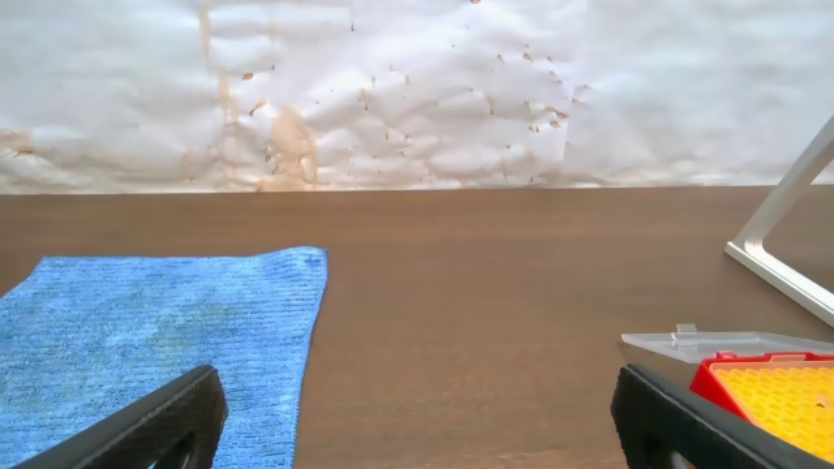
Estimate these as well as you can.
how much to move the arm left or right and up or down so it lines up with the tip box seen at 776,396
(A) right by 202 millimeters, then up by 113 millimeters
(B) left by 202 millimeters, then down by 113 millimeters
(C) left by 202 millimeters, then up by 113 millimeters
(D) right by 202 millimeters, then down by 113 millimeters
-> (D)
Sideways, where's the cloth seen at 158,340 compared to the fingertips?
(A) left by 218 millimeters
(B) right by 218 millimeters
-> (A)
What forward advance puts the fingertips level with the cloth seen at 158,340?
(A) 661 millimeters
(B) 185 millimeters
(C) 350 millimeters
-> (B)
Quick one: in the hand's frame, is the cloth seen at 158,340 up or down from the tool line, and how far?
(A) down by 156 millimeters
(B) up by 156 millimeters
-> (A)
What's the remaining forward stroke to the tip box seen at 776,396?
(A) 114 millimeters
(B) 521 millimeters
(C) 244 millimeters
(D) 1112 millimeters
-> (A)
